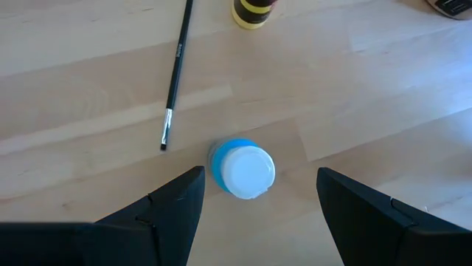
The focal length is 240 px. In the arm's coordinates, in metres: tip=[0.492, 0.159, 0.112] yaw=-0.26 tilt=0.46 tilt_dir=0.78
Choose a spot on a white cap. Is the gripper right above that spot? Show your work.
White cap: at (248, 167)
Going straight down, the gripper lands at: (252, 174)
Gap right in the picture ≈ -0.002 m
Gap up in the picture ≈ 0.004 m
Picture right, in the arm's axes = (cos(yaw), sin(yaw)) = (cos(-0.26), sin(-0.26)) = (0.966, -0.257)
Picture up, in the arm's axes = (-sin(yaw), cos(yaw)) = (0.257, 0.966)
Move = gap right × picture right + gap up × picture up = -0.002 × (0.966, -0.257) + 0.004 × (0.257, 0.966) = (-0.001, 0.004) m
New position = tip + move = (0.492, 0.159) + (-0.001, 0.004) = (0.491, 0.163) m
Length of the move = √((-0.001)² + 0.004²) = 0.004 m
Lined up (within 0.02 m)? 0.004 < 0.02, so yes
